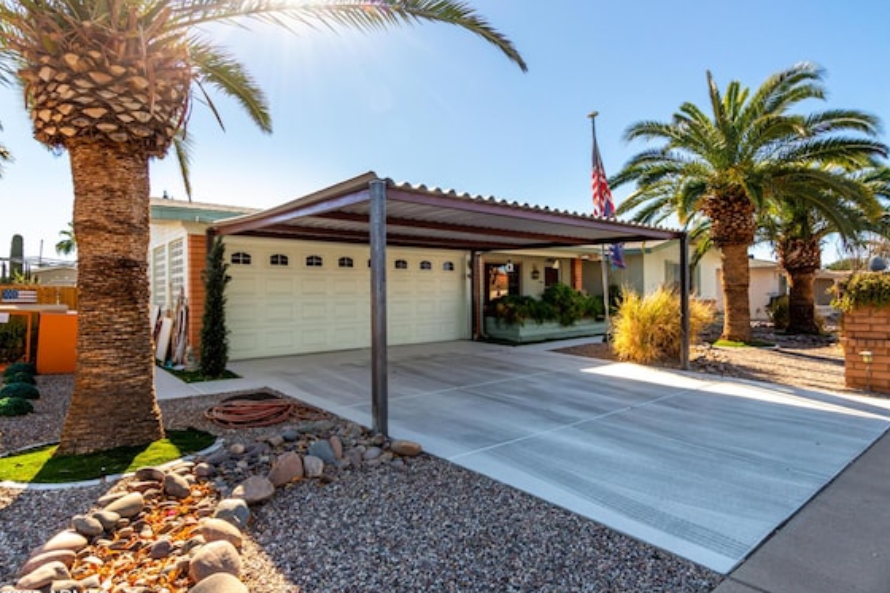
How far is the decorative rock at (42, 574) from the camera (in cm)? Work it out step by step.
Edge pixels: (16, 587), (67, 567)
True span ≈ 27.8 cm
Span in pixels = sqrt((67 - 16)^2 + (587 - 567)^2) = 55 px
Focal length ≈ 470 px
Depth = focal length * true span / span in pixels = 470 * 27.8 / 55 = 237.6 cm
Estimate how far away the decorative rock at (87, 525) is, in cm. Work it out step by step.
Edge pixels: (72, 518), (103, 533)
True span ≈ 21.5 cm
Span in pixels = sqrt((103 - 72)^2 + (533 - 518)^2) = 34 px
Depth = focal length * true span / span in pixels = 470 * 21.5 / 34 = 297.2 cm
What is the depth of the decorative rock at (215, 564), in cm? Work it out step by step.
Edge pixels: (188, 562), (241, 562)
True span ≈ 28.6 cm
Span in pixels = 241 - 188 = 53 px
Depth = focal length * true span / span in pixels = 470 * 28.6 / 53 = 253.6 cm
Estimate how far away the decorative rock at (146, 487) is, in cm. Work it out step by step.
Edge pixels: (128, 487), (161, 486)
True span ≈ 25.4 cm
Span in pixels = sqrt((161 - 128)^2 + (487 - 486)^2) = 33 px
Depth = focal length * true span / span in pixels = 470 * 25.4 / 33 = 361.8 cm
